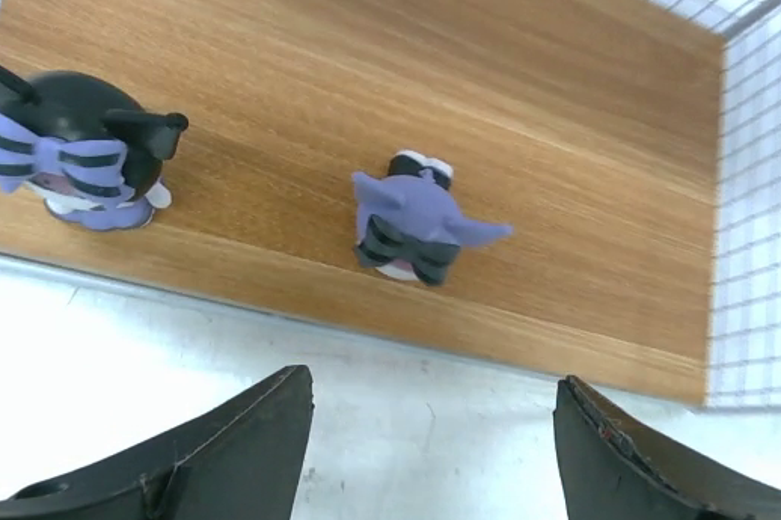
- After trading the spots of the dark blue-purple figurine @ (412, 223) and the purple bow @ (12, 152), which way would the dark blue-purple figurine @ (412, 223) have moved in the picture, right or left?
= left
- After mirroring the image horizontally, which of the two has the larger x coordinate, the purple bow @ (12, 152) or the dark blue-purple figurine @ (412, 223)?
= the purple bow
